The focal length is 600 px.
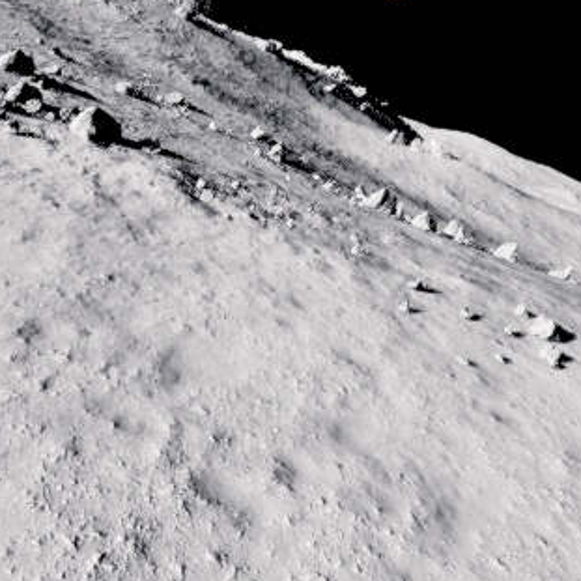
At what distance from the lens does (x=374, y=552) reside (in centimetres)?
690

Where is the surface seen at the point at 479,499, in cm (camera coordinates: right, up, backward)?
(254, -274, -809)

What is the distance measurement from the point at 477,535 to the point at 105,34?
76.9 m

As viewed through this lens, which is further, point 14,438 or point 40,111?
point 40,111

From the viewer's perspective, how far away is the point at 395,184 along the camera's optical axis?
67.9 metres

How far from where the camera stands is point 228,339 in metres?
10.3

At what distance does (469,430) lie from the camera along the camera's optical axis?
9.48 m

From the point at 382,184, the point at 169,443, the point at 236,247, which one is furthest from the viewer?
the point at 382,184

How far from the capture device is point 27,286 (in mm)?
10107

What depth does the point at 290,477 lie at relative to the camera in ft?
25.1

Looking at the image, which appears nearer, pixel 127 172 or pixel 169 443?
pixel 169 443

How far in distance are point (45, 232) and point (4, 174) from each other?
3.49 m

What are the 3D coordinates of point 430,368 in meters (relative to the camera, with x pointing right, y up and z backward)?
(2.63, -1.42, -11.09)

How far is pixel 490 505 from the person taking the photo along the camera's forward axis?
8.03m

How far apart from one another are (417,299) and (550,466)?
607 cm

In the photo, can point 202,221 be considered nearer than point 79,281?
No

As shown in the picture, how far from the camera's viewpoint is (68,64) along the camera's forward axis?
44.7 metres

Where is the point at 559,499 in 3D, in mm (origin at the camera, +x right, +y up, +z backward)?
(3802, -2909, -8398)

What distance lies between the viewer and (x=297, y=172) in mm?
41243

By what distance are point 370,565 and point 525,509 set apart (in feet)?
8.74

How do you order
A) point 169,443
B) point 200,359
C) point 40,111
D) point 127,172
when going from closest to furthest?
point 169,443 < point 200,359 < point 127,172 < point 40,111

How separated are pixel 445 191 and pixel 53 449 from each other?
7415 cm

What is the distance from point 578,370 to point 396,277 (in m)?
5.14
